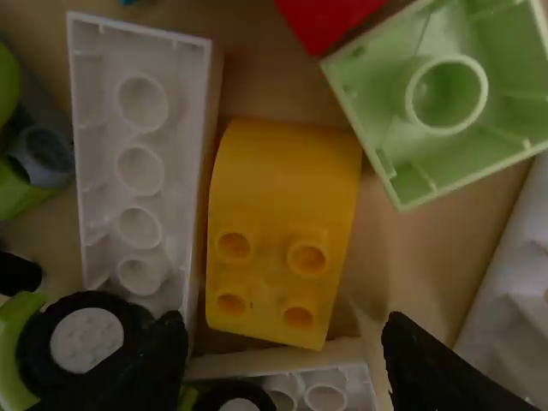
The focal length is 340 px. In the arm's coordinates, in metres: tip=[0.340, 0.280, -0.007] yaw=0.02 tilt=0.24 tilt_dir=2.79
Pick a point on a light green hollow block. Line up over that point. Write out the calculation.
Light green hollow block: pixel (442, 93)
Spot straight below the gripper: (283, 330)
Offset right in the picture ≈ 0.032 m
Offset up in the picture ≈ 0.063 m
Picture right, in the arm's axes = (cos(yaw), sin(yaw)) = (cos(0.02), sin(0.02)) = (1.000, 0.020)
Picture up, in the arm's axes = (-sin(yaw), cos(yaw)) = (-0.020, 1.000)
Move = offset right * picture right + offset up * picture up = 0.032 * (1.000, 0.020) + 0.063 * (-0.020, 1.000) = (0.031, 0.064) m
Target = tip + move = (0.340, 0.280) + (0.031, 0.064) = (0.371, 0.344) m
Distance to move = sqrt(0.031^2 + 0.064^2) = 0.071 m
Lined up before moving (within 0.02 m)? 0.071 >= 0.02, so no
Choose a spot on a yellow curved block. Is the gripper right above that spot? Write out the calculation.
Yellow curved block: pixel (277, 198)
Spot straight below the gripper: (283, 330)
Offset right in the picture ≈ 0.001 m
Offset up in the picture ≈ 0.042 m
Picture right, in the arm's axes = (cos(yaw), sin(yaw)) = (cos(0.02), sin(0.02)) = (1.000, 0.020)
Picture up, in the arm's axes = (-sin(yaw), cos(yaw)) = (-0.020, 1.000)
Move = offset right * picture right + offset up * picture up = 0.001 * (1.000, 0.020) + 0.042 * (-0.020, 1.000) = (0.000, 0.042) m
Target = tip + move = (0.340, 0.280) + (0.000, 0.042) = (0.340, 0.322) m
Distance to move = sqrt(0.000^2 + 0.042^2) = 0.042 m
Lined up (within 0.02 m)? 0.042 >= 0.02, so no
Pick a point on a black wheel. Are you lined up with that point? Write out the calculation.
Black wheel: pixel (82, 338)
Spot straight below the gripper: (283, 330)
Offset right in the picture ≈ -0.047 m
Offset up in the picture ≈ 0.005 m, ignoring height (the point only appears below the landing spot because of the viewpoint)
Picture right, in the arm's axes = (cos(yaw), sin(yaw)) = (cos(0.02), sin(0.02)) = (1.000, 0.020)
Picture up, in the arm's axes = (-sin(yaw), cos(yaw)) = (-0.020, 1.000)
Move = offset right * picture right + offset up * picture up = -0.047 * (1.000, 0.020) + 0.005 * (-0.020, 1.000) = (-0.047, 0.004) m
Target = tip + move = (0.340, 0.280) + (-0.047, 0.004) = (0.293, 0.284) m
Distance to move = sqrt((-0.047)^2 + 0.004^2) = 0.047 m
Lined up (within 0.02 m)? 0.047 >= 0.02, so no
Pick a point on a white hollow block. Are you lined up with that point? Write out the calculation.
White hollow block: pixel (140, 163)
Spot straight below the gripper: (283, 330)
Offset right in the picture ≈ -0.035 m
Offset up in the picture ≈ 0.047 m
Picture right, in the arm's axes = (cos(yaw), sin(yaw)) = (cos(0.02), sin(0.02)) = (1.000, 0.020)
Picture up, in the arm's axes = (-sin(yaw), cos(yaw)) = (-0.020, 1.000)
Move = offset right * picture right + offset up * picture up = -0.035 * (1.000, 0.020) + 0.047 * (-0.020, 1.000) = (-0.036, 0.046) m
Target = tip + move = (0.340, 0.280) + (-0.036, 0.046) = (0.304, 0.326) m
Distance to move = sqrt((-0.036)^2 + 0.046^2) = 0.058 m
Lined up (within 0.02 m)? 0.058 >= 0.02, so no
